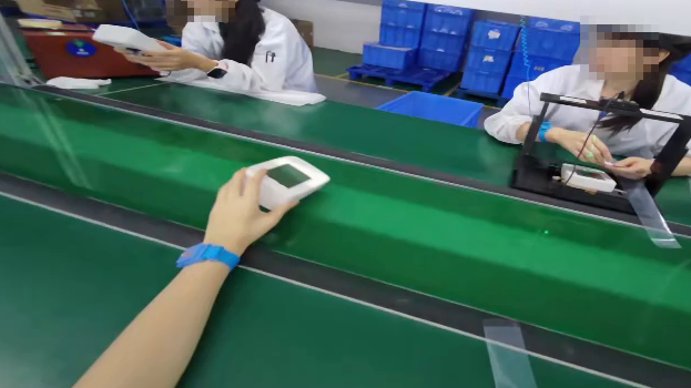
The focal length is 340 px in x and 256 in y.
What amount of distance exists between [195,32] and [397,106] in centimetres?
90.2

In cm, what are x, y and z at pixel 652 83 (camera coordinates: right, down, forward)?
(67.4, -31.0, 58.0)

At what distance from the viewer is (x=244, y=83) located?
107.6 centimetres

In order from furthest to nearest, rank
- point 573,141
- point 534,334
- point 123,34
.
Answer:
1. point 123,34
2. point 573,141
3. point 534,334

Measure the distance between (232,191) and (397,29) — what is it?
4.03 meters

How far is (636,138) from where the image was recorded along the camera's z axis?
30.40 inches

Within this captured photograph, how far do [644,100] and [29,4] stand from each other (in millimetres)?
7224

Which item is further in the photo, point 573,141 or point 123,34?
point 123,34

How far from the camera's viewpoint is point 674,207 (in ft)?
2.04

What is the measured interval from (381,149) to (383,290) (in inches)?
27.63

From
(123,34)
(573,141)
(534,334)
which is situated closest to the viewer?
(534,334)

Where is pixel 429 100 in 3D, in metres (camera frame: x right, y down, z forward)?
(0.414, -0.614, 1.643)

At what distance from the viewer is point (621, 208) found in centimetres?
58.8

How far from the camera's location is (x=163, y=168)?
49.58 inches

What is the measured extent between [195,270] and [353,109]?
0.75m

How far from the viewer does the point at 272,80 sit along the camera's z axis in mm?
1139

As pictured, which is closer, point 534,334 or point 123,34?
point 534,334

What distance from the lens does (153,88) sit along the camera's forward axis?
1.28 m

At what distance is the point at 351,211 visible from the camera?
0.61 metres

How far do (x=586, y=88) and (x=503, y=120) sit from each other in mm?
243

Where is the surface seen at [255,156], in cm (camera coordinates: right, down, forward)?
(-26.1, -15.6, 114.9)

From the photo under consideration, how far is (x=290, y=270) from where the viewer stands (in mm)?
524
